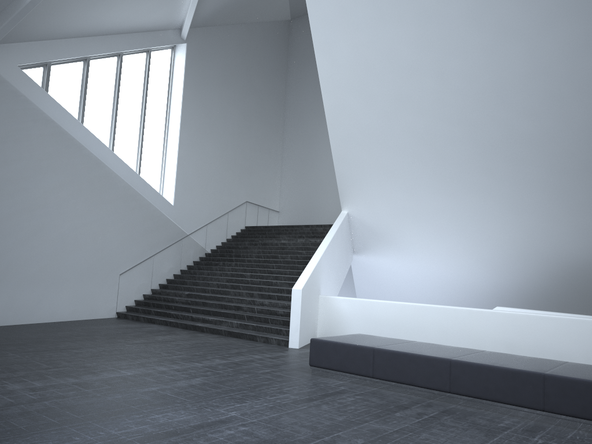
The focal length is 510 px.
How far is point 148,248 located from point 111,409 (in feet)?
37.4

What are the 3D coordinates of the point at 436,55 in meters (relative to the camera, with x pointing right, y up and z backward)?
(2.88, 3.41, -10.52)

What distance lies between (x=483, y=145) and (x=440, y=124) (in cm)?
105

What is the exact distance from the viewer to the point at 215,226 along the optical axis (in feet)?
66.4

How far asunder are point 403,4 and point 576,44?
128 inches

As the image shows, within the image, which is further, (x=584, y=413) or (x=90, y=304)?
(x=90, y=304)

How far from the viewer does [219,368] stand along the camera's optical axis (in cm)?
819

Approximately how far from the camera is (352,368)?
301 inches

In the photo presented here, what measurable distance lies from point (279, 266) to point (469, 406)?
1009 cm

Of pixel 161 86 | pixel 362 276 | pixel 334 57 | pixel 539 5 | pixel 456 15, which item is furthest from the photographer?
pixel 362 276

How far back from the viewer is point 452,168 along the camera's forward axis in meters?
12.5

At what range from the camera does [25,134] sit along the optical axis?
12348mm

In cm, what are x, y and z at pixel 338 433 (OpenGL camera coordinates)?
(43, -212, -514)

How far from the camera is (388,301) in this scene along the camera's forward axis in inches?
458

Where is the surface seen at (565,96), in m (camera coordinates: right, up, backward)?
(4.97, 2.32, -9.44)

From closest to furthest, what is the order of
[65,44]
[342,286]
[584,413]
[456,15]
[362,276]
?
[584,413]
[456,15]
[65,44]
[362,276]
[342,286]

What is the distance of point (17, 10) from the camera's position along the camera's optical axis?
33.9 ft

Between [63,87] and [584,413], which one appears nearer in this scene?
[584,413]

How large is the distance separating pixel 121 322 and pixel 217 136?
29.3ft

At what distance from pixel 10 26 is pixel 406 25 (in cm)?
812

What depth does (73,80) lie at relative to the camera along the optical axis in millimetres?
14439

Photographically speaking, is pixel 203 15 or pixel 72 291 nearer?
pixel 72 291

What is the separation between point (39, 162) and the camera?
12705 mm
